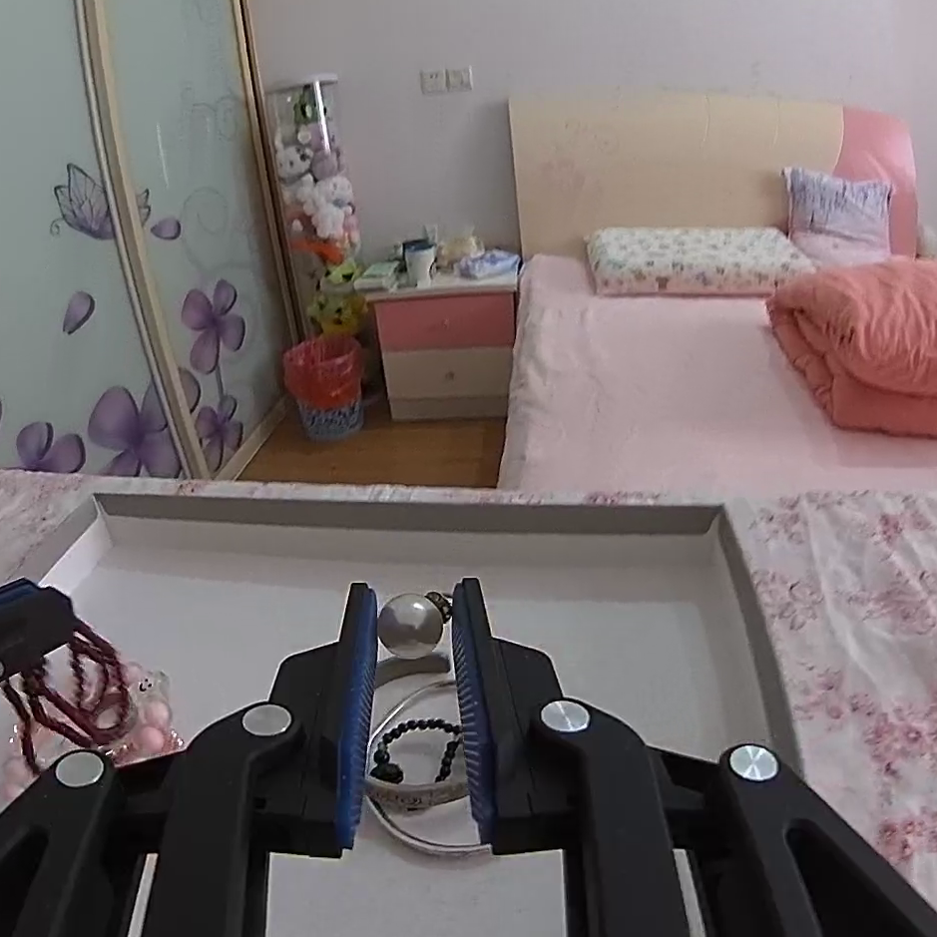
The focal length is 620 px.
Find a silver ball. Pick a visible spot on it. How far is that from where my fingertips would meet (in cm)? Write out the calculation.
Where the fingertips would meet: pixel (419, 614), depth ≈ 12.9 cm
Silver ball: pixel (407, 624), depth ≈ 12.5 cm
Forward = object depth − fingertip depth = 12.5 − 12.9 = -0.4 cm
Right of the fingertips ≈ -0.3 cm
Down from the fingertips ≈ 0.1 cm
Distance = √(forward² + right² + down²) = √((-0.4)² + (-0.3)² + 0.1²) = 0.5 cm
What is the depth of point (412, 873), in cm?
15.3
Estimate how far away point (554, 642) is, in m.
0.23
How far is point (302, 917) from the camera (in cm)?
14.2
